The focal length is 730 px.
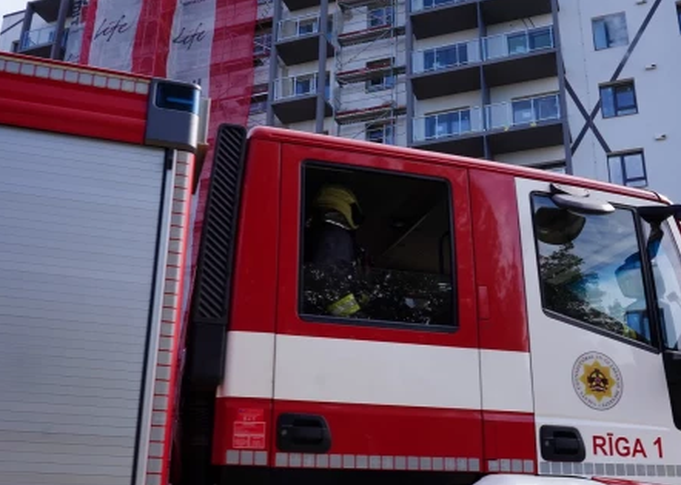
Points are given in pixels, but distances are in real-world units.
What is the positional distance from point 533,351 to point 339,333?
932mm

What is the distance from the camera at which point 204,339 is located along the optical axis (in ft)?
9.95

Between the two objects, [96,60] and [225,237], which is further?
[96,60]

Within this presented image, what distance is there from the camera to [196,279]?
10.8ft

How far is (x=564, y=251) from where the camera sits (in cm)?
368

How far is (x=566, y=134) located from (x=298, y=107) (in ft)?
35.8

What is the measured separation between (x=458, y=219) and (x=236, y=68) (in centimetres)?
2912

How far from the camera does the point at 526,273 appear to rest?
3529mm

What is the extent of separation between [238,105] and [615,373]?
28163 mm

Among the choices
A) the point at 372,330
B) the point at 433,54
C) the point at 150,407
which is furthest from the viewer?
the point at 433,54

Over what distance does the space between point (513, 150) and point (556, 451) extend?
24077 mm

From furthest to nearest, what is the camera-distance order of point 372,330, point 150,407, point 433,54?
point 433,54 > point 372,330 > point 150,407

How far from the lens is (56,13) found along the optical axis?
129 feet

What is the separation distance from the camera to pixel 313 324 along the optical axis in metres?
3.15

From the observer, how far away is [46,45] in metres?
37.6

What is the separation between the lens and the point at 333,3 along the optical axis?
3341 cm

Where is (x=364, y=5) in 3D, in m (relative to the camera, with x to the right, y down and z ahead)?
(1.06, -10.60, 33.55)

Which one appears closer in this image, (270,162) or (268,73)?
(270,162)

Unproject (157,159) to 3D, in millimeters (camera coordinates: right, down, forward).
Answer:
(-763, -346, 3076)

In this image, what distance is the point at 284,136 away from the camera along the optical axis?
3.51m

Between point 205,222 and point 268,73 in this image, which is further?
point 268,73

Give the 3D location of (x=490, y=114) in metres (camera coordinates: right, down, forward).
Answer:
(5.18, -4.39, 25.71)

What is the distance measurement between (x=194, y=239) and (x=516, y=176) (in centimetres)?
187
